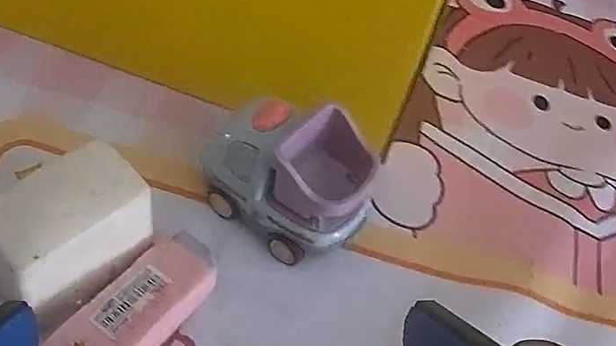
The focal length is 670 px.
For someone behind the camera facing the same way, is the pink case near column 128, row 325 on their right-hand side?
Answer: no
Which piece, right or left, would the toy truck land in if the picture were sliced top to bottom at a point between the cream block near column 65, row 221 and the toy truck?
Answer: right
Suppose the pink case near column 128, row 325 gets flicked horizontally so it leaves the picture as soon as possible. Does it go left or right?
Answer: left
